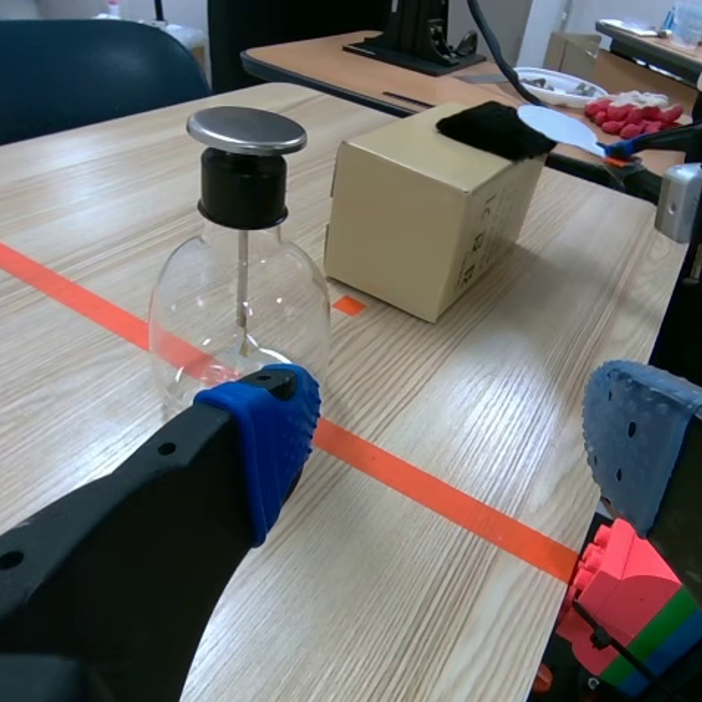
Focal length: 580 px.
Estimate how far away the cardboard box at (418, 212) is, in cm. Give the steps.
Physical size ≈ 12.3 cm
Edge pixels: (379, 299), (451, 140)
Apparent size = √((451 - 379)² + (299 - 140)²) = 175 px
Distance from the camera = focal length · physical size / apparent size = 580 · 12.3 / 175 = 40.8 cm
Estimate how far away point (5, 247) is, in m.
0.413
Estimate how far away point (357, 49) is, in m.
1.009
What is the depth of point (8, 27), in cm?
58.6
